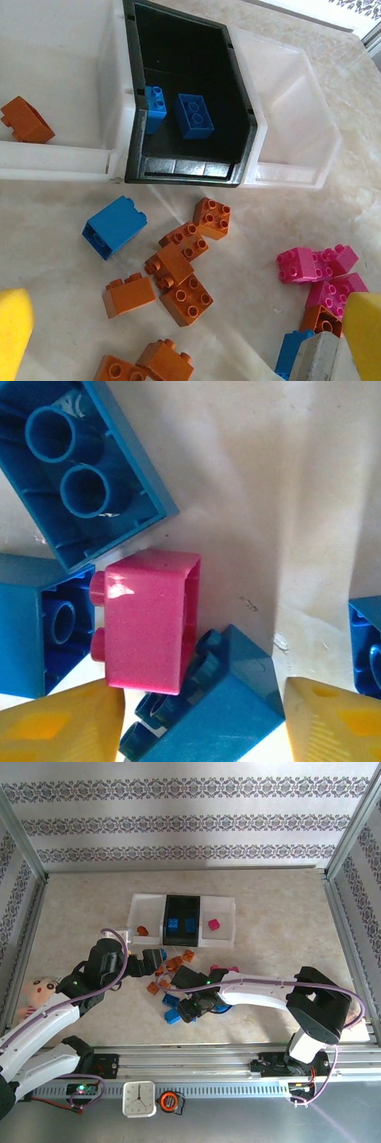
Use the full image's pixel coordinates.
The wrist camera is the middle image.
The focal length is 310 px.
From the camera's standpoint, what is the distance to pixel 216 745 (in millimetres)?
83

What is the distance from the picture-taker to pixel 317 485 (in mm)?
92

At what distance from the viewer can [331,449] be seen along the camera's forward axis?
3.51 inches

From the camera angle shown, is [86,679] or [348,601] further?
[86,679]

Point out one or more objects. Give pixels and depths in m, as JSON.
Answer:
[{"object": "blue brick", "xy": [222, 698], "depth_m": 0.079}]

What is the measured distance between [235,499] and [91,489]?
42mm

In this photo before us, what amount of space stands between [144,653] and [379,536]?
7.6 centimetres

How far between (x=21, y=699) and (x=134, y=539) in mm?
80

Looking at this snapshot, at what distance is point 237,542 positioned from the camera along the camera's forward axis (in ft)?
0.325

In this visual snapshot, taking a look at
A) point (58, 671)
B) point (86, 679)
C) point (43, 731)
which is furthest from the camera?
point (86, 679)

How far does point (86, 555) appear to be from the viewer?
0.084m

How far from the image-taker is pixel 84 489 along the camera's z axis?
0.087 meters

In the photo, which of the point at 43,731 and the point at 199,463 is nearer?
the point at 43,731

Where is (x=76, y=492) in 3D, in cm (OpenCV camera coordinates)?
(-3.0, -2.1, 8.4)

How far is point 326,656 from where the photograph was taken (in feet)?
0.335

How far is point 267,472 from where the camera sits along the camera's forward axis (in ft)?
0.306

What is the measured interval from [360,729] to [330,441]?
76mm

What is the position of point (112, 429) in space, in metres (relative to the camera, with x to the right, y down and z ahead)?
(-0.018, -0.033, 0.074)
